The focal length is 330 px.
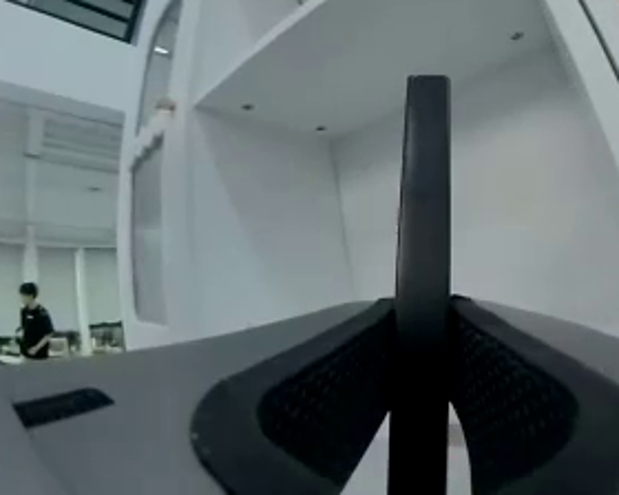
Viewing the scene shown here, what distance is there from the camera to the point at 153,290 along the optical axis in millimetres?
500

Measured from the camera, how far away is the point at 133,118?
606 millimetres

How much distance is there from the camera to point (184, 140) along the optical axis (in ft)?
1.317

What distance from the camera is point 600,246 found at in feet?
0.900

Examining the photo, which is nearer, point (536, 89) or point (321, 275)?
point (536, 89)

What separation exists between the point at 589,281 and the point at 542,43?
286 millimetres

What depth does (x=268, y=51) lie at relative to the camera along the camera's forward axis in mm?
304

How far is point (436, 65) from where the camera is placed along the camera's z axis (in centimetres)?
32.8

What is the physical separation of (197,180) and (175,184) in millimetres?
27

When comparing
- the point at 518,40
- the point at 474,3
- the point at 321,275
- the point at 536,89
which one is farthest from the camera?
the point at 321,275

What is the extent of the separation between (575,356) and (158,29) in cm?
76.7

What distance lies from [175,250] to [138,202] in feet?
0.694

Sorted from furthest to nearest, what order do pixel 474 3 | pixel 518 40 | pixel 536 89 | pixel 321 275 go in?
pixel 321 275, pixel 536 89, pixel 518 40, pixel 474 3

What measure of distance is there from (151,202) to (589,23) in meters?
0.552

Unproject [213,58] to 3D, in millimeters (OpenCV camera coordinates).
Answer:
(-149, -248, 431)

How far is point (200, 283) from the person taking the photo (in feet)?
1.311

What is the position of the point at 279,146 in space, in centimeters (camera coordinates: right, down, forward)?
(-4.8, -14.3, 49.1)

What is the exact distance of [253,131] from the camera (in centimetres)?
46.3

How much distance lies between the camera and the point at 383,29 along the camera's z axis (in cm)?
26.7

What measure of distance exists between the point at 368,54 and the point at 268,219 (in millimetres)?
253

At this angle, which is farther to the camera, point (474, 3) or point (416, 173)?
point (474, 3)

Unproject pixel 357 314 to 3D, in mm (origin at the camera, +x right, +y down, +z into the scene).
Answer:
(14, 22, 111)

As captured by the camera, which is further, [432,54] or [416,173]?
[432,54]
